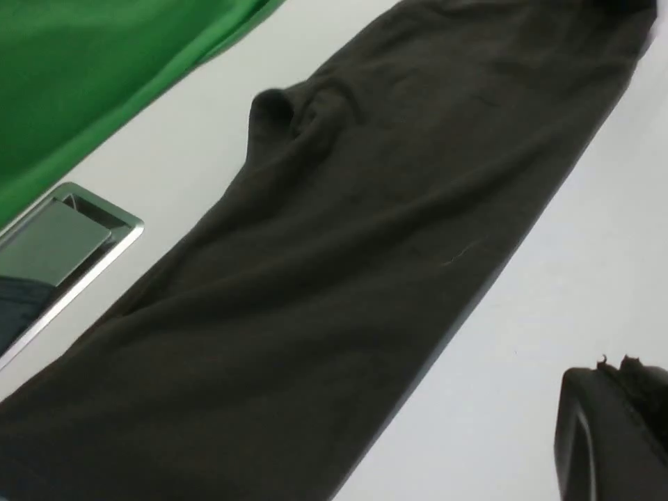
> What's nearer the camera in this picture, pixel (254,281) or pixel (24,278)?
Should be pixel (254,281).
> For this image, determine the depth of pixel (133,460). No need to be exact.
I'd estimate 16 in.
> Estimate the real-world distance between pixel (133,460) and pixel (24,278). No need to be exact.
Roughly 8 in in a straight line.
